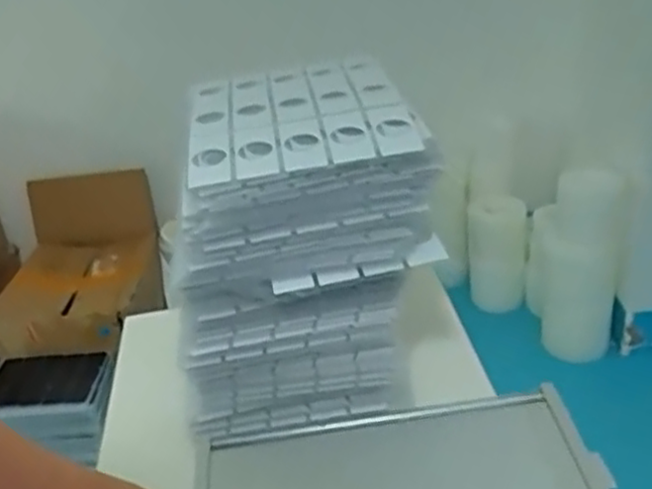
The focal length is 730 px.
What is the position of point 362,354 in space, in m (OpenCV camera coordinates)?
(0.041, 0.124, 0.823)

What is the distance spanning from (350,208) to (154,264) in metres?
1.51

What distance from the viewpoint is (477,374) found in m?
0.98

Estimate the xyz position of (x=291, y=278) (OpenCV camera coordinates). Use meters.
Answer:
(-0.036, 0.035, 0.755)

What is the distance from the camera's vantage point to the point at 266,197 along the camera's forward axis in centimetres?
71.2

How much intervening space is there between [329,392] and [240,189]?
280 mm

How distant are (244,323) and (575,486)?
0.36m

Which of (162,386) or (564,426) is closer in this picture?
(564,426)

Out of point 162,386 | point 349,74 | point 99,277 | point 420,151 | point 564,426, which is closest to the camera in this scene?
point 564,426

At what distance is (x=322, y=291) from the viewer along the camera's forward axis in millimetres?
771

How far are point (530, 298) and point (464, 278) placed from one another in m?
0.21

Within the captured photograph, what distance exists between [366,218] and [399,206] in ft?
0.12

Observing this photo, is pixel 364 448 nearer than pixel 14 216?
Yes

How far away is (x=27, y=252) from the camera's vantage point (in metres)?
2.30

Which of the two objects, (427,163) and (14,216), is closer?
(427,163)

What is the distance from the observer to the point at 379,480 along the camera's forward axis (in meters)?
0.79

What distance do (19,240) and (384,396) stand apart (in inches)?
70.45

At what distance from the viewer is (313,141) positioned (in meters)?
0.74

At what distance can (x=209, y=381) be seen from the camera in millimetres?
817

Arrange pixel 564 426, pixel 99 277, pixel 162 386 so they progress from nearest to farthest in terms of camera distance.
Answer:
pixel 564 426
pixel 162 386
pixel 99 277

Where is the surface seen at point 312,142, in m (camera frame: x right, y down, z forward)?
(-0.014, -0.103, 0.740)

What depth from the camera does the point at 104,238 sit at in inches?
85.74

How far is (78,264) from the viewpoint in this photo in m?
2.18
